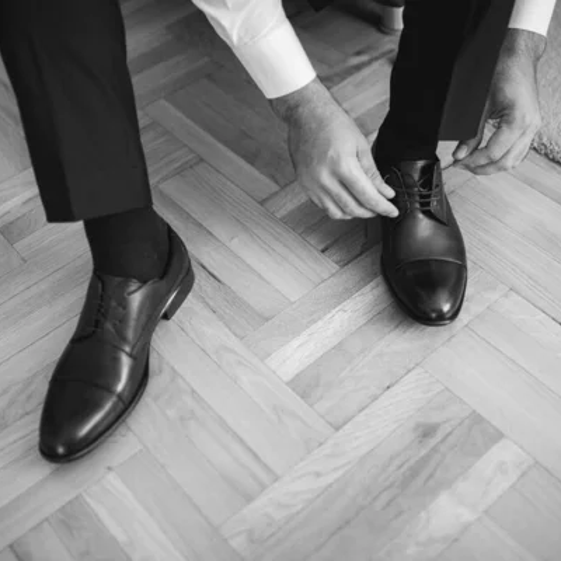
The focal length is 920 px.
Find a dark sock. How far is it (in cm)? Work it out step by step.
Position in the image: (129, 243)
Opposite edges: (86, 234), (169, 250)
Apparent size = sqrt((169 - 86)^2 + (250 - 234)^2) = 85 px
True size: about 8.7 cm
Distance = focal length * true size / apparent size = 920 * 8.7 / 85 = 94.2 cm
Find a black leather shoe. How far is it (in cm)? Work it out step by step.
Position in the image: (110, 356)
Opposite edges: (51, 460), (177, 236)
Apparent size = sqrt((177 - 51)^2 + (460 - 236)^2) = 257 px
True size: about 26.8 cm
Distance = focal length * true size / apparent size = 920 * 26.8 / 257 = 95.9 cm
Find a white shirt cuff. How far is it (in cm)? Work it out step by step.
Position in the image: (276, 61)
Opposite edges: (253, 41), (306, 84)
Apparent size = sqrt((306 - 253)^2 + (84 - 41)^2) = 68 px
True size: about 7.6 cm
Distance = focal length * true size / apparent size = 920 * 7.6 / 68 = 102.8 cm
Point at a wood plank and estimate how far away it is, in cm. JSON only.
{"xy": [558, 435], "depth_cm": 95.1}
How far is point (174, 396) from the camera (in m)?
0.99
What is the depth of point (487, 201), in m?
1.16
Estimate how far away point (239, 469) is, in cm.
94.3
